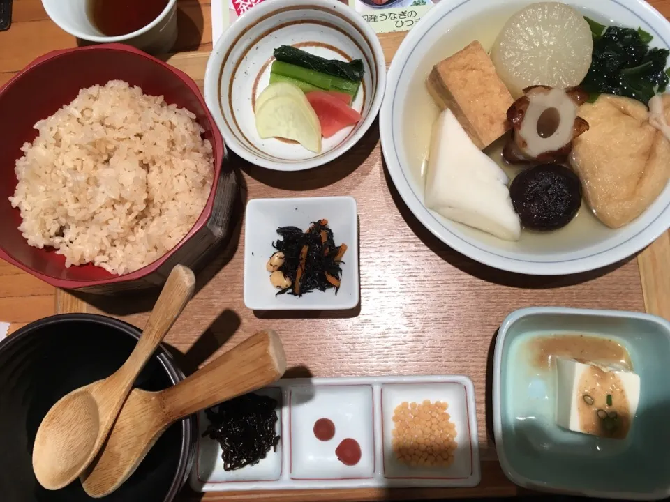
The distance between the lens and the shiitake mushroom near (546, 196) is 16.6 inches.
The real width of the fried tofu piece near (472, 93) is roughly 1.8 inches.
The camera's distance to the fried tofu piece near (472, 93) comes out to 17.2 inches.
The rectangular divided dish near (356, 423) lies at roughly 16.7 inches from the camera.
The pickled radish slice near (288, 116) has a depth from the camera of 17.8 inches.
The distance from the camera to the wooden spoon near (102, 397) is 14.5 inches.
